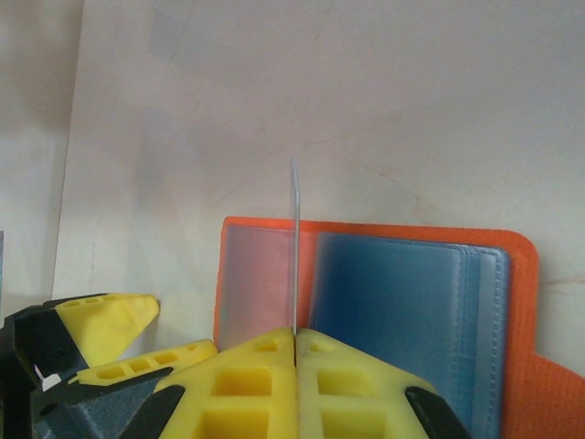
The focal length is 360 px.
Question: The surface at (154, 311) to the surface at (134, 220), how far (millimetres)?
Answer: ~95 mm

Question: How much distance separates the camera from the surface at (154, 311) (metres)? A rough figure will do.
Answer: I'd say 0.26 m.

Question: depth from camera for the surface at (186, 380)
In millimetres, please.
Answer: It's roughly 67 mm from the lens.

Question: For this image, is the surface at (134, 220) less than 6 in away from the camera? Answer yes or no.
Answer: no

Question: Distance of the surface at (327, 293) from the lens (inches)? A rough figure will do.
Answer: 5 in from the camera.

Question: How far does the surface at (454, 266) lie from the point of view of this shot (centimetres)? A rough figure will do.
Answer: Somewhere near 10 cm.

